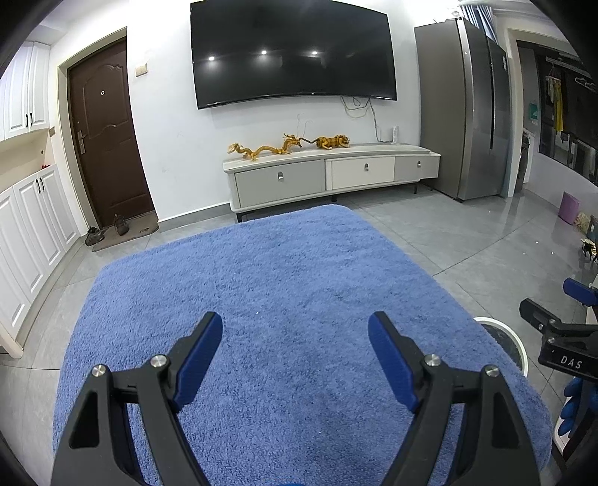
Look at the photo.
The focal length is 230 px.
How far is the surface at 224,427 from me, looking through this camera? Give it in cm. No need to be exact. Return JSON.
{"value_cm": 15}
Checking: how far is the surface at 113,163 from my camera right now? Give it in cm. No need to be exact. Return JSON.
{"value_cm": 154}
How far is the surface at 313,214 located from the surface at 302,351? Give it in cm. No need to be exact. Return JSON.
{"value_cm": 31}
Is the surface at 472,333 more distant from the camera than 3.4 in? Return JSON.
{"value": true}
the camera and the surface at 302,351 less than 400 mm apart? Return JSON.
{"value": true}
